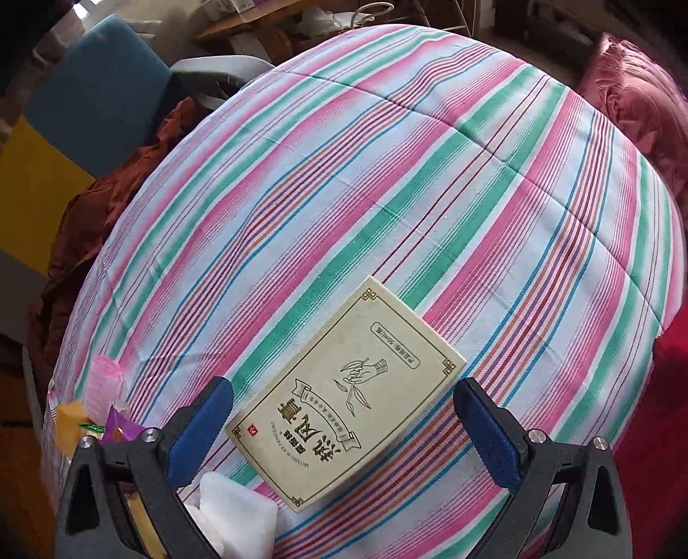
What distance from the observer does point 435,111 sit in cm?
17.4

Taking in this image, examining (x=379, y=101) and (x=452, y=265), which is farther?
(x=379, y=101)

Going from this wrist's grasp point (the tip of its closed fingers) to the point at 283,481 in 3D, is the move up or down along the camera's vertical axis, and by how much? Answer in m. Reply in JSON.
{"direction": "down", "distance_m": 0.041}

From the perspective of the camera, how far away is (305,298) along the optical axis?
162mm

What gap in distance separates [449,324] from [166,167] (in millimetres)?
337

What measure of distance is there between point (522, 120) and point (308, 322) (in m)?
0.255

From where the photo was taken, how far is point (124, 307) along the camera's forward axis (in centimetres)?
20.4

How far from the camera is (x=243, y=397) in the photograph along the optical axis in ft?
0.517

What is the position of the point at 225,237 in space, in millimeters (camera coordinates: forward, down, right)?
(188, -50, -91)

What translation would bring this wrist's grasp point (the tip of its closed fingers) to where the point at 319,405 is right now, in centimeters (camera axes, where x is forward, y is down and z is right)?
(-3.3, 0.4, -1.0)

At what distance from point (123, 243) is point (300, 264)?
0.242 metres

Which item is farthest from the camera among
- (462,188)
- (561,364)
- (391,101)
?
(391,101)

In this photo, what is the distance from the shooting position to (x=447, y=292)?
144 millimetres

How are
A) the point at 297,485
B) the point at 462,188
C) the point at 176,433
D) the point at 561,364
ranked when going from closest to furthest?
the point at 176,433, the point at 297,485, the point at 561,364, the point at 462,188

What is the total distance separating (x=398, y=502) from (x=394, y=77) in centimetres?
35.6

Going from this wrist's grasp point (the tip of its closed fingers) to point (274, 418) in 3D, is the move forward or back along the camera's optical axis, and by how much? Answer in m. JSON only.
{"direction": "back", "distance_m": 0.030}

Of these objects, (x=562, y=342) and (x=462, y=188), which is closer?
(x=562, y=342)

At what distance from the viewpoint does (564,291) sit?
4.92 inches

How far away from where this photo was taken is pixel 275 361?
158 mm

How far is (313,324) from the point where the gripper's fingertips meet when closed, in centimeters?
4.1

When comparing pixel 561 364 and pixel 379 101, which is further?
pixel 379 101

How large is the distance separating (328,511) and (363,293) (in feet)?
0.454

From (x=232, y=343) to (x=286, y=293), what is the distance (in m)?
0.051

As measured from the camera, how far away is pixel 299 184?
7.20 inches

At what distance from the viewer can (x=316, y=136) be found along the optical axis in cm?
19.1

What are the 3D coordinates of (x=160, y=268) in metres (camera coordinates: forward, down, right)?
(0.200, -0.030, -0.168)

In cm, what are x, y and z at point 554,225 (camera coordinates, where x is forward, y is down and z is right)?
(13.4, -5.2, 14.6)
